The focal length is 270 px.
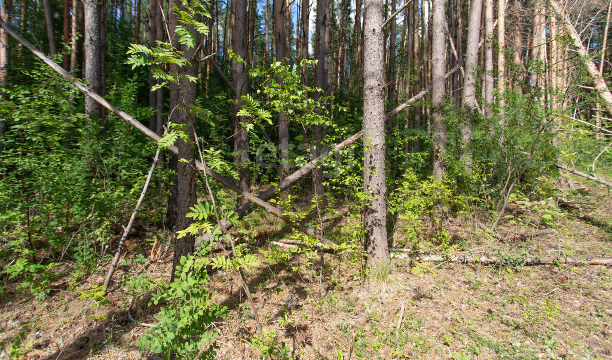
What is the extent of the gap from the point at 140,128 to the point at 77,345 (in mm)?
2457

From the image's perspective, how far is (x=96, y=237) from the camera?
3898mm

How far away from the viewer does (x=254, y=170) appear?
22.2 ft

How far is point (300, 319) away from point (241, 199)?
293cm

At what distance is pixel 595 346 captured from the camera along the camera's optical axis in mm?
2541

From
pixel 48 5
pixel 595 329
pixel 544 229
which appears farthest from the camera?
pixel 48 5

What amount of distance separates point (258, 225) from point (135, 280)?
3.02 metres

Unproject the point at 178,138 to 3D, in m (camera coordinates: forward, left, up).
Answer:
(3.04, 1.45, 0.48)

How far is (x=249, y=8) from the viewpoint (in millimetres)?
12500

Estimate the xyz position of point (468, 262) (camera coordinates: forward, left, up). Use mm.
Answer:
(4133, -2515, -1279)

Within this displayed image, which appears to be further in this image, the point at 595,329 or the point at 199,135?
the point at 199,135

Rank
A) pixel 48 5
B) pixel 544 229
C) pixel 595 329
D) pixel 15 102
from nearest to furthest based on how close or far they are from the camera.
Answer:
pixel 595 329 < pixel 15 102 < pixel 544 229 < pixel 48 5

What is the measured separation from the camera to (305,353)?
2.61 metres

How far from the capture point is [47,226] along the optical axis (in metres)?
3.52

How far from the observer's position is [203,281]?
2.10 meters

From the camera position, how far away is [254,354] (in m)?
2.66

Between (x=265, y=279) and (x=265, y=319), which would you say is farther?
(x=265, y=279)

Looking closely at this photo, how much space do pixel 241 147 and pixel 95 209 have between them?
2.47 meters

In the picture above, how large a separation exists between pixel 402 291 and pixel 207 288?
267 centimetres

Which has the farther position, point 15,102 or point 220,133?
point 220,133

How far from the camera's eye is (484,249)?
425cm

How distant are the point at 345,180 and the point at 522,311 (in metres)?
2.52

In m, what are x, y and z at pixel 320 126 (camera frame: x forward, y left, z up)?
(6.11, -0.32, 1.23)
